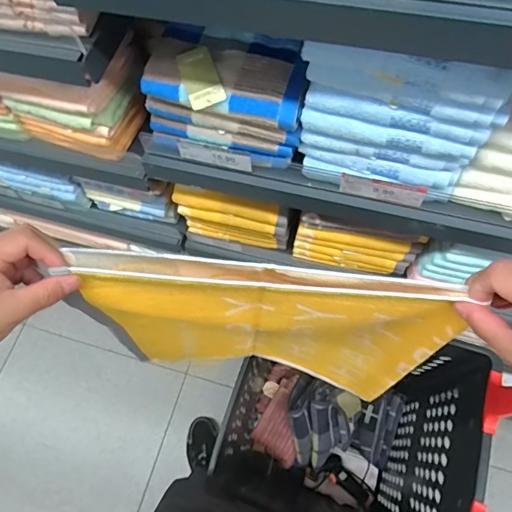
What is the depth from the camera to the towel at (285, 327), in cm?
51.5
